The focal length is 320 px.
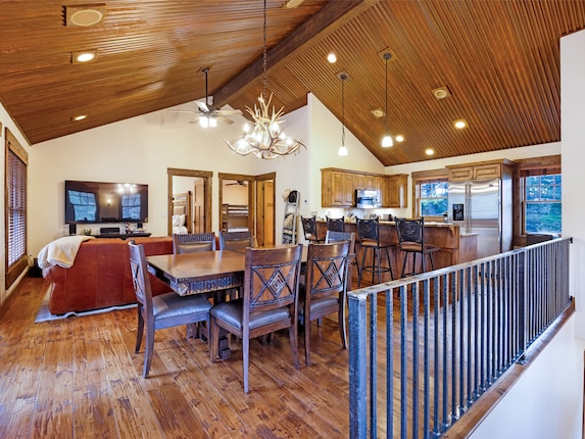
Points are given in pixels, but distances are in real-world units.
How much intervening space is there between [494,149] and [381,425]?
6.72 metres

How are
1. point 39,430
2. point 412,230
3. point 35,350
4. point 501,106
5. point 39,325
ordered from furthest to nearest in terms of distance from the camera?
1. point 501,106
2. point 412,230
3. point 39,325
4. point 35,350
5. point 39,430

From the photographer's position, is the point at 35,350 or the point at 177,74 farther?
the point at 177,74

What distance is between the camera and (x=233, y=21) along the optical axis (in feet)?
12.2

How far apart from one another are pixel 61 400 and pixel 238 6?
12.5ft

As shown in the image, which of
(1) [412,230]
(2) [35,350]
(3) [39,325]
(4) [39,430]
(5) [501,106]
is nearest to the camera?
(4) [39,430]

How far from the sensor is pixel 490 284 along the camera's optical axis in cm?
224

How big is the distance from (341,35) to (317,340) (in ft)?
15.7

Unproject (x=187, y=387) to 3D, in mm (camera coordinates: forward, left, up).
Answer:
(2247, 744, -1186)

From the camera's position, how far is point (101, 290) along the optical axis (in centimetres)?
378

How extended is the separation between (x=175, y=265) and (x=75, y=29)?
6.90 feet

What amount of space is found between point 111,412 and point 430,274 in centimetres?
206

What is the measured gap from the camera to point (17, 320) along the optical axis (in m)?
3.47

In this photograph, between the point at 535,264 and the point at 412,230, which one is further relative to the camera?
the point at 412,230

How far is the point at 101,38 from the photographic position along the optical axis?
9.55 feet

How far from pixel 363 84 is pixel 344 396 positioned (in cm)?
569

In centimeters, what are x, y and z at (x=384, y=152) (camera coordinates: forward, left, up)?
(825, -236, 172)

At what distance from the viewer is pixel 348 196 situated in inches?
292

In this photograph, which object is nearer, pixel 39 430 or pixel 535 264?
pixel 39 430

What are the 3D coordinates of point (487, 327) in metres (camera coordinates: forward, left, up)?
(2.16, -1.31, -0.72)

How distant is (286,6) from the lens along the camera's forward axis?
397 cm

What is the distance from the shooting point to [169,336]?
10.4 ft

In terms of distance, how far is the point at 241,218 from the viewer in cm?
1079
